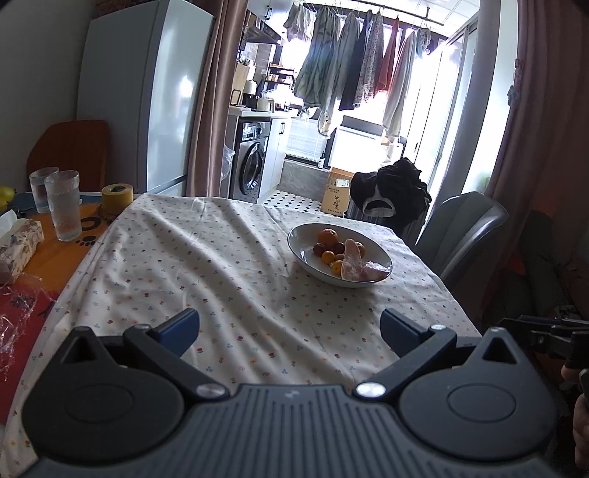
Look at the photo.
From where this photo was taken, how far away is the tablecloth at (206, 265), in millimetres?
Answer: 432
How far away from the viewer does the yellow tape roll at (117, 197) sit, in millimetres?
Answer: 519
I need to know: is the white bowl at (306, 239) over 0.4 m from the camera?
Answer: yep
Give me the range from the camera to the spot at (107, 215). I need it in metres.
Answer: 0.520
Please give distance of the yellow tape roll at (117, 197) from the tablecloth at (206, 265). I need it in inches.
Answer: 11.8
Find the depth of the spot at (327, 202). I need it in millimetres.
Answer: 2738
